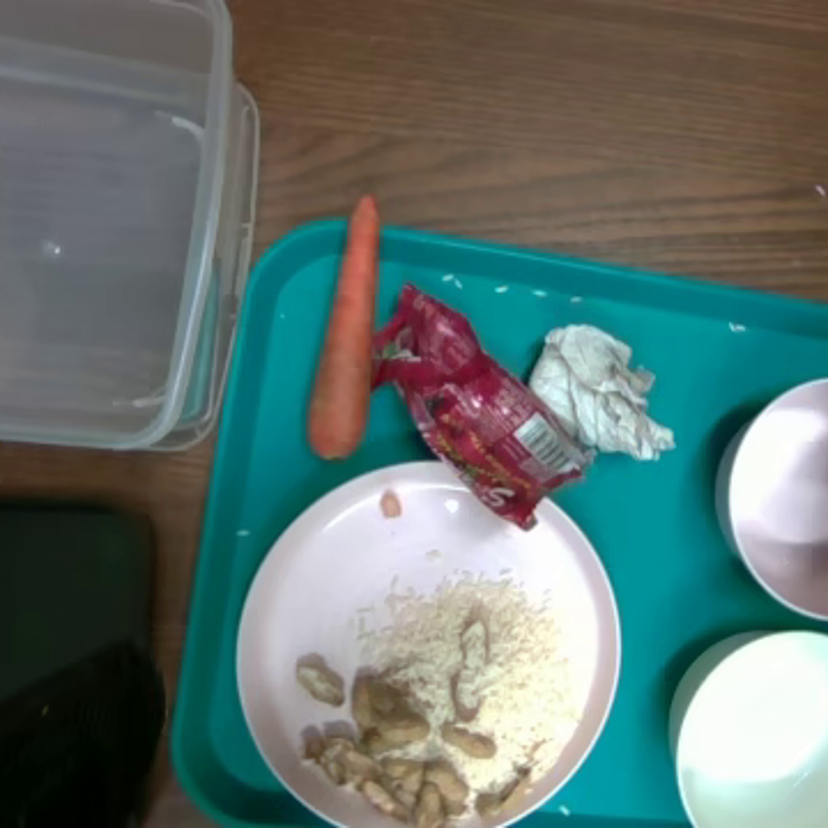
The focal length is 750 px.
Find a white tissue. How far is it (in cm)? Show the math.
Pixel: (587, 382)
Edge pixels: (549, 333), (656, 456)
Size in the image = √((656 − 549)² + (456 − 333)²) = 163 px
Real size ≈ 8.0 cm
Distance from the camera = focal length × real size / size in the image = 750 × 8.0 / 163 = 36.8 cm
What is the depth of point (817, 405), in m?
0.381
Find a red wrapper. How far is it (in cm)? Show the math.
Pixel: (488, 426)
Edge pixels: (391, 322), (549, 492)
Size in the image = √((549 − 391)² + (492 − 322)²) = 232 px
Real size ≈ 11.5 cm
Distance from the camera = focal length × real size / size in the image = 750 × 11.5 / 232 = 37.2 cm
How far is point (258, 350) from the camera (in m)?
0.371
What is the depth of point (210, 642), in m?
0.358
